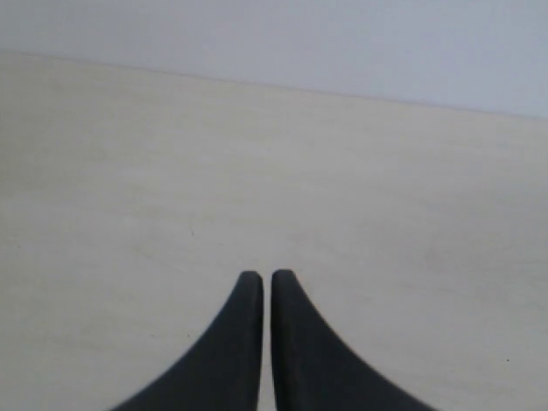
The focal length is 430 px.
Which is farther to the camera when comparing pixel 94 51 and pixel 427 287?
pixel 94 51

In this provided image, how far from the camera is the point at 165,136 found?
1.716 ft

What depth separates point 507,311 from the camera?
350 millimetres

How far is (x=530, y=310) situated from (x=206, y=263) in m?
0.263

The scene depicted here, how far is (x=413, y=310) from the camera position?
1.124 ft

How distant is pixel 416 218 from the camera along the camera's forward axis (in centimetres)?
43.3

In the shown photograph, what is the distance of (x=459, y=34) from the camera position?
1.901 ft

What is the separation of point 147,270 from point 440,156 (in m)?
0.374

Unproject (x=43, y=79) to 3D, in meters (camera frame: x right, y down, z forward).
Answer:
(-0.337, -0.185, 0.627)

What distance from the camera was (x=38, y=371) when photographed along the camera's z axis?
283 millimetres

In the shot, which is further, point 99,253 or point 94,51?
point 94,51

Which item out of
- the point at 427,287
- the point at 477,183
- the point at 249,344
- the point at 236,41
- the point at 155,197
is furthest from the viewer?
the point at 236,41

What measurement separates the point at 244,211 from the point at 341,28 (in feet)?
1.088

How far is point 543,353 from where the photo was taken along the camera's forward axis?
1.054 feet

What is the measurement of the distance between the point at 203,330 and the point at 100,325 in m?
0.073

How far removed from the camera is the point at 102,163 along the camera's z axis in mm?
468

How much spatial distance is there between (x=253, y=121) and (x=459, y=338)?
364 mm

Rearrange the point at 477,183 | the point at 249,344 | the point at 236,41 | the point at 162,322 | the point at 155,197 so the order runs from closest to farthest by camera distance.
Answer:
the point at 249,344
the point at 162,322
the point at 155,197
the point at 477,183
the point at 236,41

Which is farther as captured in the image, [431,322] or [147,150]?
[147,150]

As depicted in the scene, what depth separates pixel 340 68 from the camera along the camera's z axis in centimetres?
63.4

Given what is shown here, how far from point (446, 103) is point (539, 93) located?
0.123m

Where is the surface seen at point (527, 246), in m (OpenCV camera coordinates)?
(0.238, 0.038, 0.413)

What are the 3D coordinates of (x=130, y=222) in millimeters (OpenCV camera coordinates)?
(-131, 15, 397)
